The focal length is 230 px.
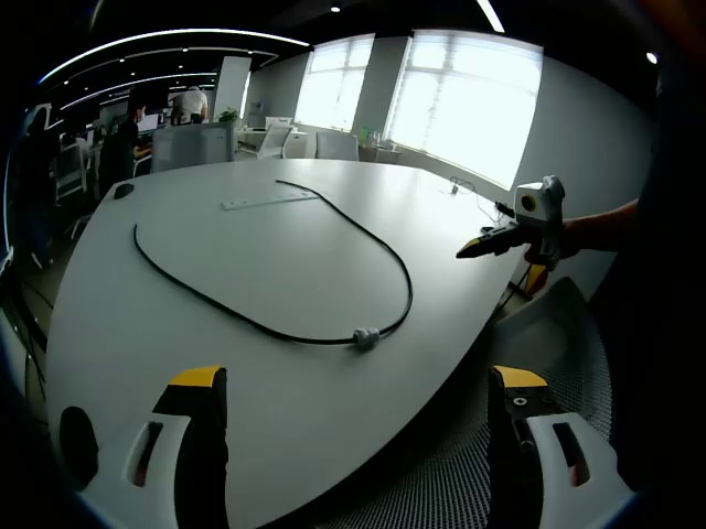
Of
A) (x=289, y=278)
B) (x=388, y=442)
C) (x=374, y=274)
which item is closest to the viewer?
(x=388, y=442)

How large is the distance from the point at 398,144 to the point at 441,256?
2.754m

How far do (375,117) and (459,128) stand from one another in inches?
52.17

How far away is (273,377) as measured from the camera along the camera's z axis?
22.1 centimetres

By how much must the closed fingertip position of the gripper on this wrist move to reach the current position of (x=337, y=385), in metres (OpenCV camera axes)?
(-0.026, 0.071, 0.117)

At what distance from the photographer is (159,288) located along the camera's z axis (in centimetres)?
26.2

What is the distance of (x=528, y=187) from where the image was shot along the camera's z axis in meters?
0.264

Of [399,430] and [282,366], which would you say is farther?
[282,366]

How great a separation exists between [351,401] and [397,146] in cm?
312.6

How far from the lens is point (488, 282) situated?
0.502 meters

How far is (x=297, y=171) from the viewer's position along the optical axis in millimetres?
953

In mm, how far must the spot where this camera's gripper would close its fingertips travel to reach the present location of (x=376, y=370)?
160

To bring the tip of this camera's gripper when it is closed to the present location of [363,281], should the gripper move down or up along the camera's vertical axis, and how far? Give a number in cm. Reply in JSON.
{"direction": "up", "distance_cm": 3.3}

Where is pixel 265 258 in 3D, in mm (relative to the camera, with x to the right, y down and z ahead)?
(-162, -15, 390)

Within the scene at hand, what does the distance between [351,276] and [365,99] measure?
142.70 inches

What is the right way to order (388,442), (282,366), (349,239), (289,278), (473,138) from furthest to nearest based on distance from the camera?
(473,138) → (349,239) → (289,278) → (282,366) → (388,442)

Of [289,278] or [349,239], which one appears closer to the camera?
[289,278]

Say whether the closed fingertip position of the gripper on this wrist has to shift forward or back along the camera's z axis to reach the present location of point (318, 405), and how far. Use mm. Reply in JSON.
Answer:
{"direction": "forward", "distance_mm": 92}

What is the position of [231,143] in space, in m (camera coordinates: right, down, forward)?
(-0.640, -0.625, 0.941)

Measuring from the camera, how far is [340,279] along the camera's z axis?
39.1cm

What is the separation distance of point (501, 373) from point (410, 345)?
0.729ft

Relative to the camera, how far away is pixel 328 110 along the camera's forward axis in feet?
11.878

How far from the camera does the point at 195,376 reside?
0.258 feet

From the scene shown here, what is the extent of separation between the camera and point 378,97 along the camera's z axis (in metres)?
2.760

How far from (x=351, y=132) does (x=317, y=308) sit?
3.711 m

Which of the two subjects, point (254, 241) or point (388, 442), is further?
point (254, 241)

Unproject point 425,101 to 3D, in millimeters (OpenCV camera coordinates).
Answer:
(871, -2114, 2354)
